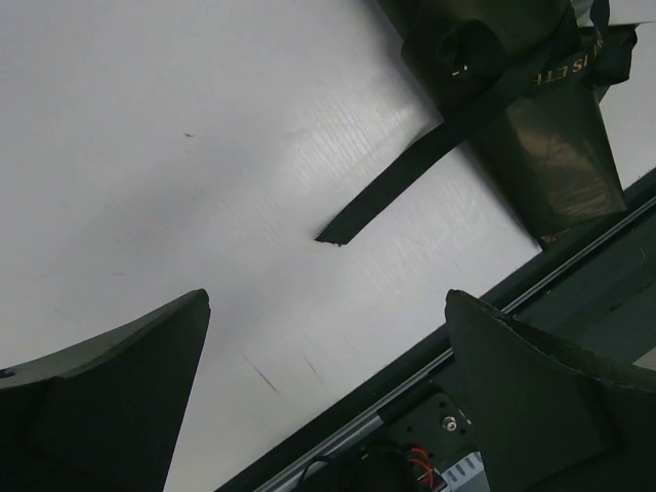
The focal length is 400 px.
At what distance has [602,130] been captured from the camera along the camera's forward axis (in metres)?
0.326

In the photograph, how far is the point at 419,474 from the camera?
410mm

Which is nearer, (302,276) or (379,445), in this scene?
(302,276)

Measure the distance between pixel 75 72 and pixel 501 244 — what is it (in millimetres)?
380

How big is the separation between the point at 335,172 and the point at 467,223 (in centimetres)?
12.9

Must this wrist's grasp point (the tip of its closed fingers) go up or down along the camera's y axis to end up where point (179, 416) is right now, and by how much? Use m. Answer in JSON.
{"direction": "down", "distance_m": 0.033}

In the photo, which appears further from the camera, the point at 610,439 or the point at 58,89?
the point at 58,89

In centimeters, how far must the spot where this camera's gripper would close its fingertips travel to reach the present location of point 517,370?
7.4

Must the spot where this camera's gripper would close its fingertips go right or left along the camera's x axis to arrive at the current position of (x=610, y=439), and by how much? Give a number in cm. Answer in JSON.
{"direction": "right", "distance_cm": 4.5}

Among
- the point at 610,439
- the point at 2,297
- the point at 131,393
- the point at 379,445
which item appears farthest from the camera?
the point at 379,445

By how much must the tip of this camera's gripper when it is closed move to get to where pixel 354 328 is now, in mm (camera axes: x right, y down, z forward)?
(24, 53, 221)

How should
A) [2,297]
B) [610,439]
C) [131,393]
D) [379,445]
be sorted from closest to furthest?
1. [610,439]
2. [131,393]
3. [2,297]
4. [379,445]

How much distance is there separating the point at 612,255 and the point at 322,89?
32.0cm

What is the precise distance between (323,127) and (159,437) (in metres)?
0.271

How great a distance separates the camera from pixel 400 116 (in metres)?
0.334

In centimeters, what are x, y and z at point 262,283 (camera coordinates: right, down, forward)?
(-5.9, 2.7, 35.1)

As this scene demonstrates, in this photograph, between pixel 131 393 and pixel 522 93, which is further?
pixel 522 93

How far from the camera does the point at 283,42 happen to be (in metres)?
0.311

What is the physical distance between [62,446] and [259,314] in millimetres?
289

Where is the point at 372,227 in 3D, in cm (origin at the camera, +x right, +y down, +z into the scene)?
(3.7, -2.2, 35.2)

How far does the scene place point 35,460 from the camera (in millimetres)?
65

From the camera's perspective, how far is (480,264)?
0.374 meters

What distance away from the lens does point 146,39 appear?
29.8 cm

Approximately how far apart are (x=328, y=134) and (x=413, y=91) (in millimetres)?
79

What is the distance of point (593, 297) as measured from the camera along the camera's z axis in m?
0.394

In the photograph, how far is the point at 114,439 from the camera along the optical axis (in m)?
0.085

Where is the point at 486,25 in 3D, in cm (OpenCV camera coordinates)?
(10.0, -14.6, 25.5)
